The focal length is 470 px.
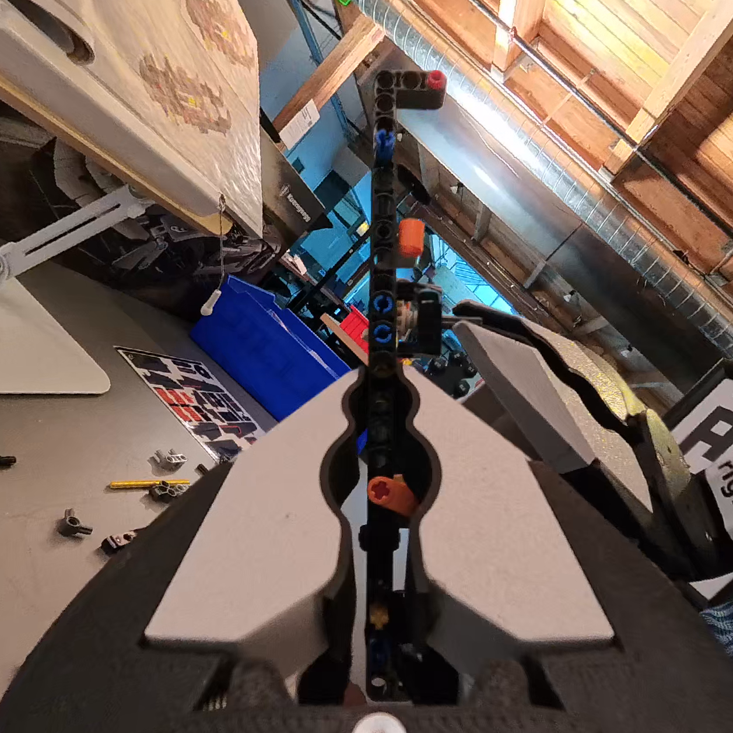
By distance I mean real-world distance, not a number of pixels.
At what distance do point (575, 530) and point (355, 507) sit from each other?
0.561 metres

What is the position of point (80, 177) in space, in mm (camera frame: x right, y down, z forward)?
(-276, -176, 493)

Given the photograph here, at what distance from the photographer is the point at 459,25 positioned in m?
4.338

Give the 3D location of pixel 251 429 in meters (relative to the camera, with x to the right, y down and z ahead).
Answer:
(-0.136, 0.082, 0.561)

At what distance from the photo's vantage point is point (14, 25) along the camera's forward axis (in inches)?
8.18

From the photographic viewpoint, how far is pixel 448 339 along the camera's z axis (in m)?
3.966

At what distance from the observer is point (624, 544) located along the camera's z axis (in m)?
0.072

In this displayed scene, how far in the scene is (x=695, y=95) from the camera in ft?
10.909

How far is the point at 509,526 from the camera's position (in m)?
0.076

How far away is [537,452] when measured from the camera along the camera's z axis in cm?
16.8

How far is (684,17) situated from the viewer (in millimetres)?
3031

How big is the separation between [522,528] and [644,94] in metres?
4.600

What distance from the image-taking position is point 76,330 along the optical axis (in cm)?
44.2

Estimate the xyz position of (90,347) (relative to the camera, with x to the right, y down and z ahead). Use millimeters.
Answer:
(-246, -11, 436)

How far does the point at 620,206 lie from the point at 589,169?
0.387m
